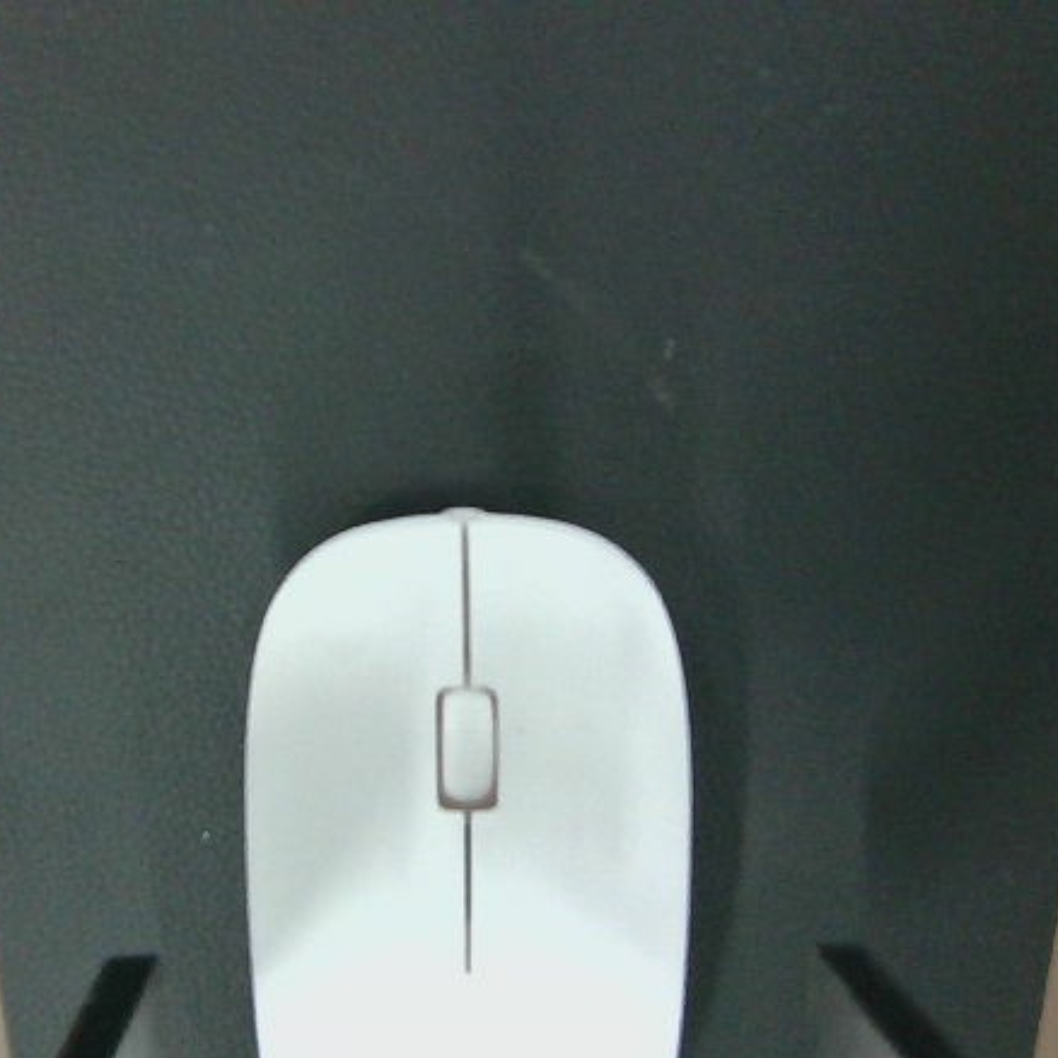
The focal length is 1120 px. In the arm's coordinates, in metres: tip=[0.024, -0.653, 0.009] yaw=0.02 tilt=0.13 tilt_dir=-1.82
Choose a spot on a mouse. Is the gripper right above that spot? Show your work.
Mouse: pixel (469, 750)
Spot straight below the gripper: (478, 984)
Gap right in the image ~ -0.001 m
Gap up in the image ~ 0.038 m
Image right, in the arm's axes = (cos(yaw), sin(yaw)) = (cos(0.02), sin(0.02)) = (1.000, 0.020)
Image up, in the arm's axes = (-sin(yaw), cos(yaw)) = (-0.020, 1.000)
Move = gap right * image right + gap up * image up = -0.001 * (1.000, 0.020) + 0.038 * (-0.020, 1.000) = (-0.002, 0.038) m
Goal = tip + move = (0.024, -0.653) + (-0.002, 0.038) = (0.022, -0.615) m
Distance to move = sqrt((-0.002)**2 + 0.038**2) = 0.038 m
Lined up (within 0.02 m)? 0.038 >= 0.02, so no
